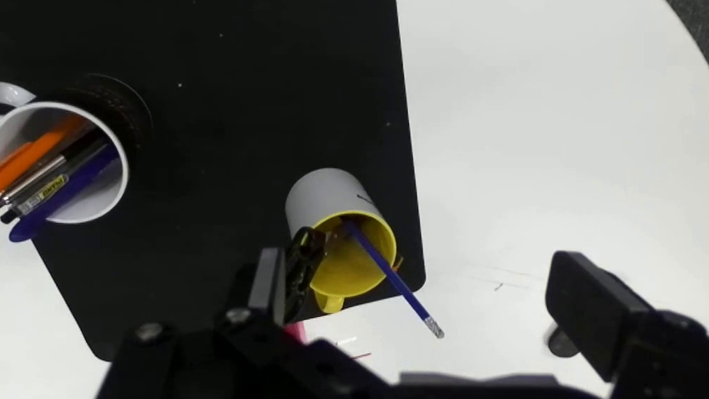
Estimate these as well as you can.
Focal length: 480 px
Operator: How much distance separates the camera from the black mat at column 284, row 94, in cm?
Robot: 42.3 centimeters
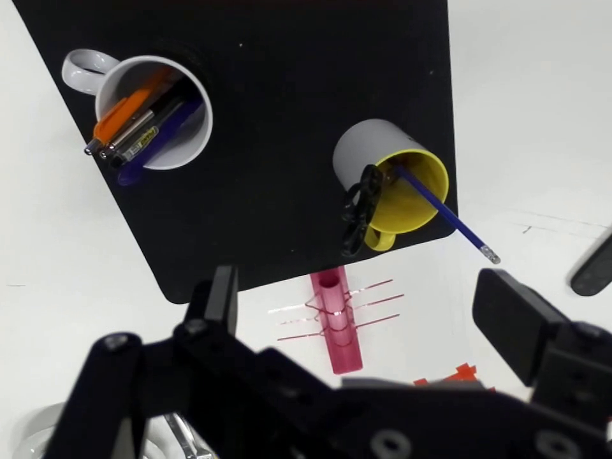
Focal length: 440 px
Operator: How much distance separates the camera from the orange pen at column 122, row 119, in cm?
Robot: 32.9 centimeters
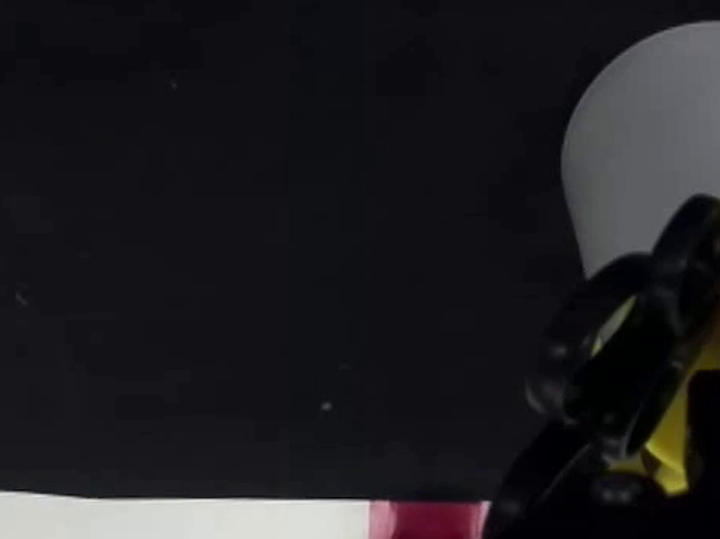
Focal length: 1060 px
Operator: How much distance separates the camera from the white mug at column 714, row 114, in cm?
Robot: 22.4 centimeters
